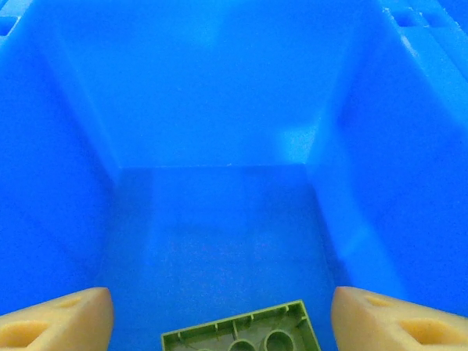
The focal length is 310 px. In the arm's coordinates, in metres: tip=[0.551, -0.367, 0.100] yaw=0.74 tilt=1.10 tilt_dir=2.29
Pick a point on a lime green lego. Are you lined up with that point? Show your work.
Lime green lego: at (271, 341)
Where the gripper would land if lowered vertically: (217, 341)
Error right in the picture ~ 0.024 m
Error up in the picture ~ 0.000 m
Picture right, in the arm's axes = (cos(yaw), sin(yaw)) = (cos(0.74), sin(0.74)) = (0.738, 0.674)
Picture up, in the arm's axes = (-sin(yaw), cos(yaw)) = (-0.674, 0.738)
Move = error right * picture right + error up * picture up = 0.024 * (0.738, 0.674) + 0.000 * (-0.674, 0.738) = (0.018, 0.016) m
Target = tip + move = (0.551, -0.367) + (0.018, 0.016) = (0.569, -0.351) m
Length of the move = sqrt(0.018**2 + 0.016**2) = 0.024 m
Lined up (within 0.02 m)? 0.024 >= 0.02, so no
